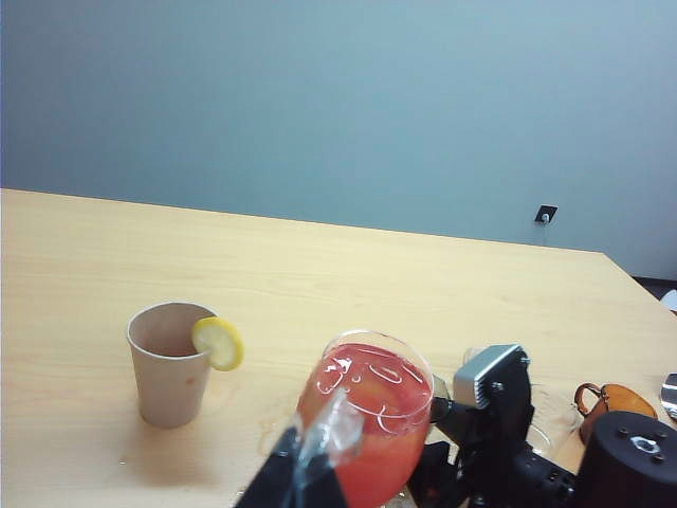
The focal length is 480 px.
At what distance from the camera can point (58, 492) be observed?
0.362m

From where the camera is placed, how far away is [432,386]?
11.03 inches

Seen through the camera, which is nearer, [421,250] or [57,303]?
[57,303]

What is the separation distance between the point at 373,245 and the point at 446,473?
49.6 centimetres

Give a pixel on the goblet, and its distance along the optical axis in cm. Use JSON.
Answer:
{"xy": [370, 423], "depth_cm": 24.6}

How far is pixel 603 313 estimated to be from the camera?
0.791m

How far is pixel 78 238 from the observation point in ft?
2.112

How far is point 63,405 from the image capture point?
426mm

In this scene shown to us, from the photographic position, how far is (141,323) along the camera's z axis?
41.4 centimetres

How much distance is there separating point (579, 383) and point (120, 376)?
1.778 ft

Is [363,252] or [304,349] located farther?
[363,252]

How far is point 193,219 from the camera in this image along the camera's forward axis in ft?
2.472

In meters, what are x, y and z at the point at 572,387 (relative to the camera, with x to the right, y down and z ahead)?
(0.285, 0.168, 0.611)

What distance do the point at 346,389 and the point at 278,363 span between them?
28.3 centimetres

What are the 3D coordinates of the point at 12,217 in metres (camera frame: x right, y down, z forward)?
(-0.452, -0.051, 0.649)

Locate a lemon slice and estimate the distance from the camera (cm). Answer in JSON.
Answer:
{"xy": [219, 343], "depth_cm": 39.1}

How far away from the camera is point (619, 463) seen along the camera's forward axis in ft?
0.945

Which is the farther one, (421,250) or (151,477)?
(421,250)

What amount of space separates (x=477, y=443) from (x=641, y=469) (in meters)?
0.123
